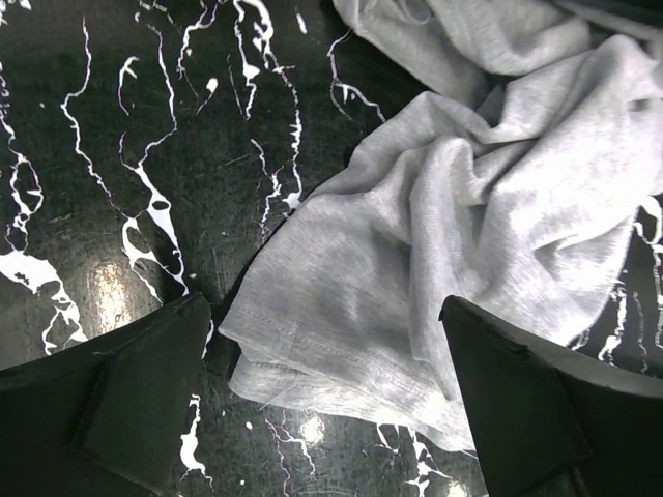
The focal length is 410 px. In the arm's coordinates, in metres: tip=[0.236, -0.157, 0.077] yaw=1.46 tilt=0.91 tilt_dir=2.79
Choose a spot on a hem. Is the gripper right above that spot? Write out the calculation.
Hem: at (311, 364)
Where the gripper would land: (293, 290)
Error right in the picture ≈ 0.006 m
Error up in the picture ≈ -0.034 m
Picture right, in the arm's axes = (cos(yaw), sin(yaw)) = (cos(1.46), sin(1.46)) = (0.111, 0.994)
Picture up, in the arm's axes = (-sin(yaw), cos(yaw)) = (-0.994, 0.111)
Move = error right * picture right + error up * picture up = 0.006 * (0.111, 0.994) + (-0.034) * (-0.994, 0.111) = (0.034, 0.002) m
New position = tip + move = (0.236, -0.157) + (0.034, 0.002) = (0.270, -0.155) m
Distance to move = sqrt(0.034^2 + 0.002^2) = 0.034 m
Lined up (within 0.02 m)? 0.034 >= 0.02, so no
